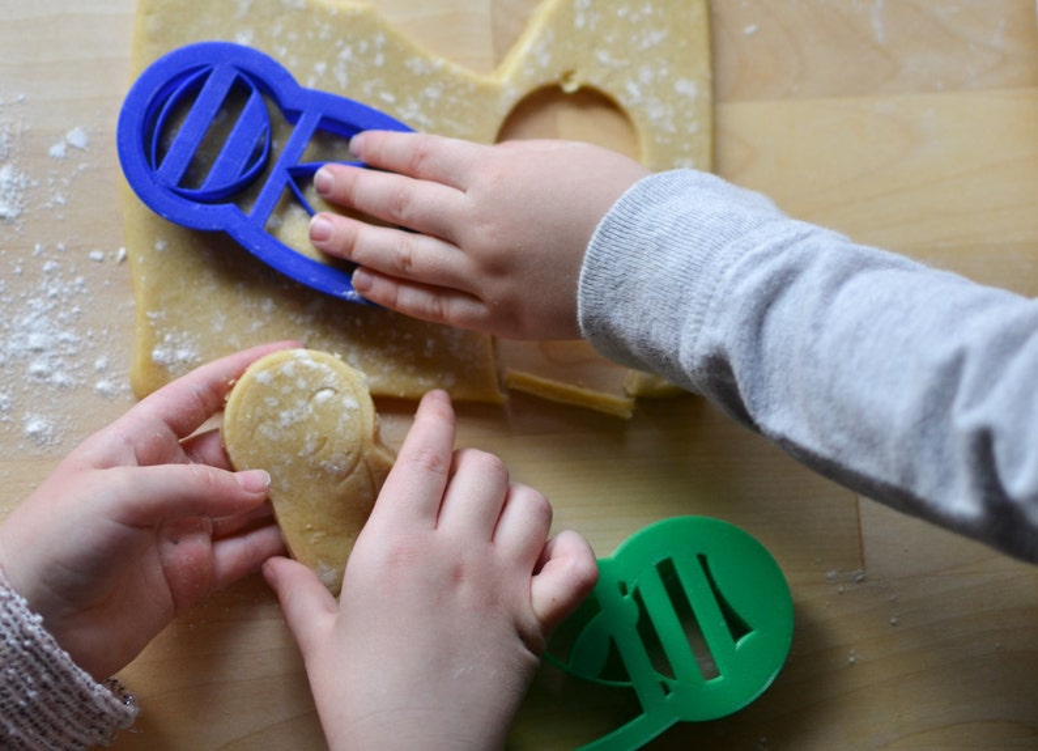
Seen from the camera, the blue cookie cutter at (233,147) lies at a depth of 45.3 centimetres.
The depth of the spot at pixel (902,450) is 36.6 centimetres.
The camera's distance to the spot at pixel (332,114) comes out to 45.9 centimetres.
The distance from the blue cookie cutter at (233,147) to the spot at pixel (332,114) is 3.3 centimetres.
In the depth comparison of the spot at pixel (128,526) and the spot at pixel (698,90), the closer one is the spot at pixel (128,526).
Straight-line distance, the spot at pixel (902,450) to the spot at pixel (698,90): 16.3 centimetres.
